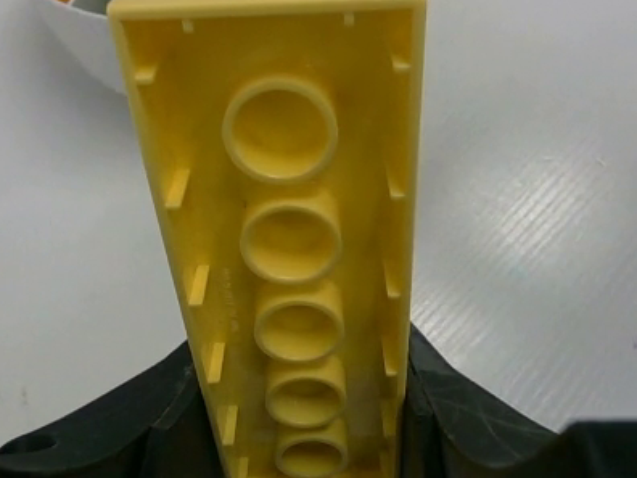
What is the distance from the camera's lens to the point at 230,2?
73mm

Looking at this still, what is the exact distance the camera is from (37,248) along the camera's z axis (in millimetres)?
325

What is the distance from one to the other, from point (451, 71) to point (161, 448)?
1.024 feet

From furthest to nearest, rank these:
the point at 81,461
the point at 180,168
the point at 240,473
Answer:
the point at 240,473 → the point at 180,168 → the point at 81,461

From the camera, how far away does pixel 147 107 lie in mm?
78

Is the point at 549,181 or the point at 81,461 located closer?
the point at 81,461

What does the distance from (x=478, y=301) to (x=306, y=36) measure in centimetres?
25.5

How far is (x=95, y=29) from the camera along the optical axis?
0.863ft

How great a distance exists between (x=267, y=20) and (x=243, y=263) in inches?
1.46

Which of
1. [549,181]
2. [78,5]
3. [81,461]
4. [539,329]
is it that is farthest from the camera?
[549,181]

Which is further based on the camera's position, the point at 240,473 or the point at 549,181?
the point at 549,181

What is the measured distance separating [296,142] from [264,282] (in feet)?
0.08

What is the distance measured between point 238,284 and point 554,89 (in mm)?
300

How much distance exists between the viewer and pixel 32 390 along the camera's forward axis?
303 mm

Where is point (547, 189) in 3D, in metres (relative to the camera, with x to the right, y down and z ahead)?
(0.121, -0.026, 0.329)

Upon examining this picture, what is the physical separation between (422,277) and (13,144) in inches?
9.03

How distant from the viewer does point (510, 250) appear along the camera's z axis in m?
0.32

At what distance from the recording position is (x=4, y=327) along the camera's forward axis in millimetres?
313

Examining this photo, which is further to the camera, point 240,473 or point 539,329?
point 539,329

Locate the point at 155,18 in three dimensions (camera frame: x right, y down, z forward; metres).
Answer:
(-0.019, -0.025, 0.073)

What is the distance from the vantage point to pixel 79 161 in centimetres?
34.0

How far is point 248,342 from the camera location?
0.11 metres

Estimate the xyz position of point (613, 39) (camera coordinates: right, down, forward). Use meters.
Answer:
(0.169, -0.114, 0.356)
